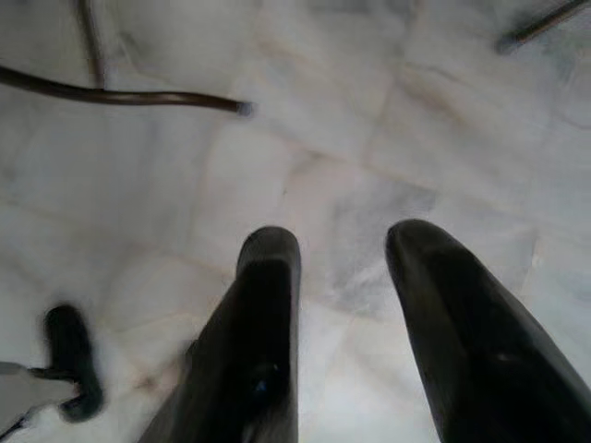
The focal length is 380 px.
From the pale marble tile floor at (369, 184) to point (337, 269) it is sixteen centimetres.
The camera sees point (215, 233) at a depth of sixty-five centimetres.
The distance from point (164, 250) to point (217, 214) is eleven centimetres.
The pale marble tile floor at (369, 184) appears at a camera distance of sixty-five centimetres.
Relative to the camera, point (101, 382) sits at a depth of sixty-two centimetres.
The estimated depth of point (337, 269) from the camera is sixty-four centimetres.
